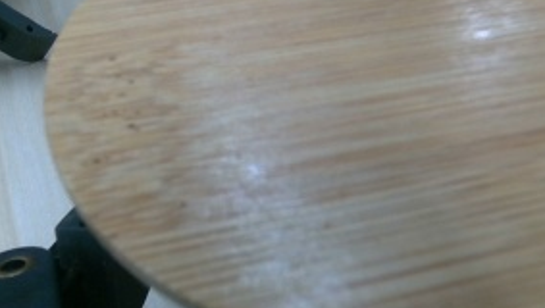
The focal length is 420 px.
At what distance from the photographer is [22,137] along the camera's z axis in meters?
0.18

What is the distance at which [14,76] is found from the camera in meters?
0.20

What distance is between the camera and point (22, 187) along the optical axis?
0.536 feet

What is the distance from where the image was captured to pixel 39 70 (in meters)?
0.20

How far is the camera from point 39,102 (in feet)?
0.62

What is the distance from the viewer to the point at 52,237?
5.96 inches

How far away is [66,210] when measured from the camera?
0.515ft
